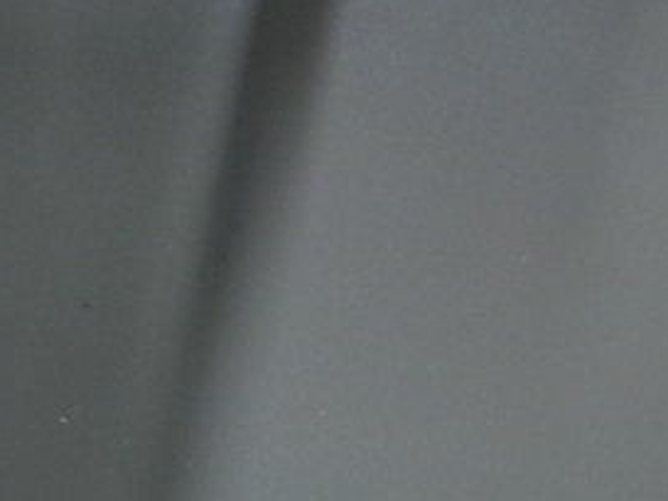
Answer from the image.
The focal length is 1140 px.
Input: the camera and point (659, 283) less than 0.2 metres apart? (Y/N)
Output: N.
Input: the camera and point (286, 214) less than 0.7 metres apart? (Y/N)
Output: Y.
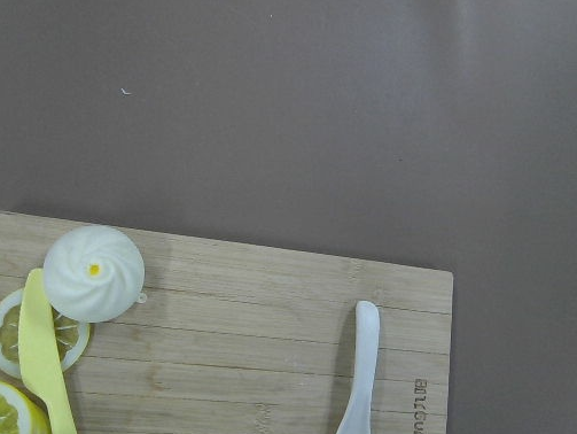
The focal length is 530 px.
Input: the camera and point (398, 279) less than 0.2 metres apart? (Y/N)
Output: N.
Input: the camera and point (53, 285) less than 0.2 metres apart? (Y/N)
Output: N.
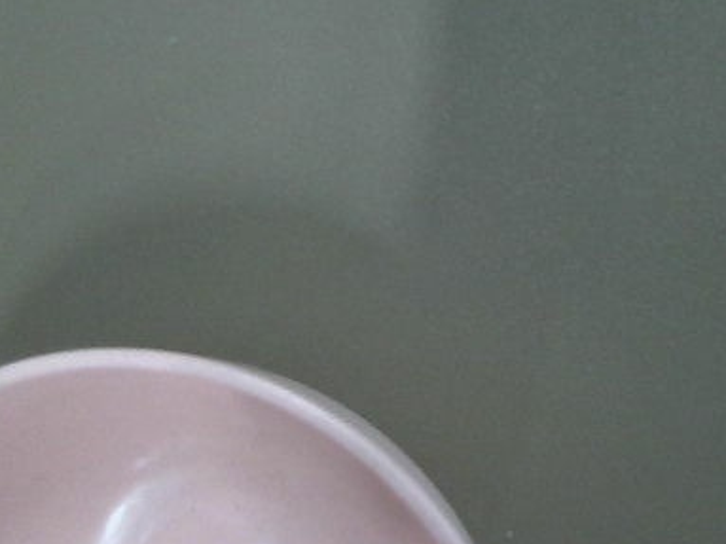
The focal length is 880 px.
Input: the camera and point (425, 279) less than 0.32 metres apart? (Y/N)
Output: Y.
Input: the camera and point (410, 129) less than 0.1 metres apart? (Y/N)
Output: N.
